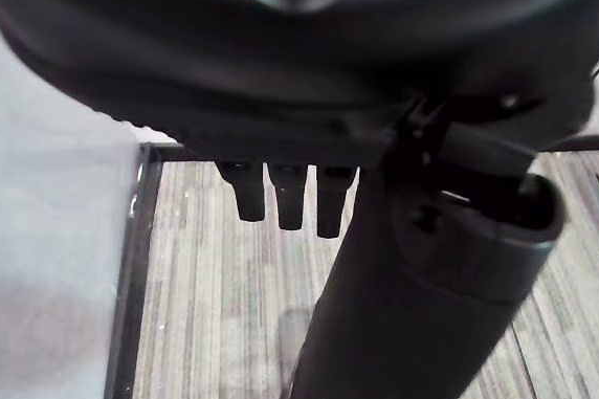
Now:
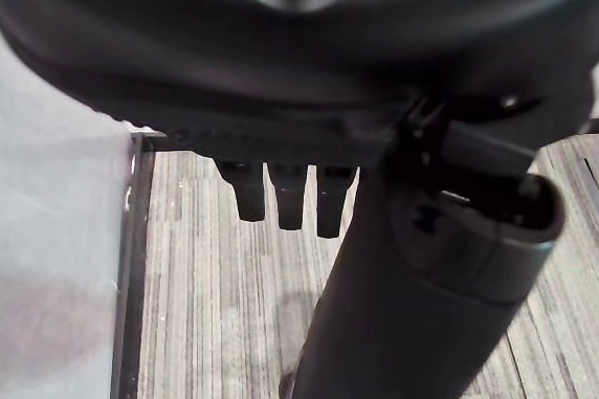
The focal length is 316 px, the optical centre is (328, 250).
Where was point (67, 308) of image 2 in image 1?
[66, 312]
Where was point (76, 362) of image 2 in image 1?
[71, 369]
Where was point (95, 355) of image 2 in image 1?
[91, 362]
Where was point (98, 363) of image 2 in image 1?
[93, 371]
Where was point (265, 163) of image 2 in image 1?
on the gripper
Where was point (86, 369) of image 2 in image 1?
[80, 376]
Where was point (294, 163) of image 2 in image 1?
on the gripper
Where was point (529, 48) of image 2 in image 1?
on the gripper
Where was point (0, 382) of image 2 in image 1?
out of view
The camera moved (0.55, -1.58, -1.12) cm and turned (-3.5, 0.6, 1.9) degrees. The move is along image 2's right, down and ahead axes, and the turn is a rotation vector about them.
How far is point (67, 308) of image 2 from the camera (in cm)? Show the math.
In image 1: (66, 312)
Lens distortion: small
Corrected for the turn = (66, 312) rotated by (3.5, -0.6, -1.9) degrees = (65, 301)
Parallax in y = 301 - 308 = -7 px, too small to triangulate
Depth ≈ 68.4 cm
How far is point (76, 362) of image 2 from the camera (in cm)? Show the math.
In image 1: (71, 369)
Lens distortion: small
Corrected for the turn = (71, 369) rotated by (3.5, -0.6, -1.9) degrees = (75, 357)
Parallax in y = 357 - 362 = -5 px, too small to triangulate
Depth ≈ 63.7 cm
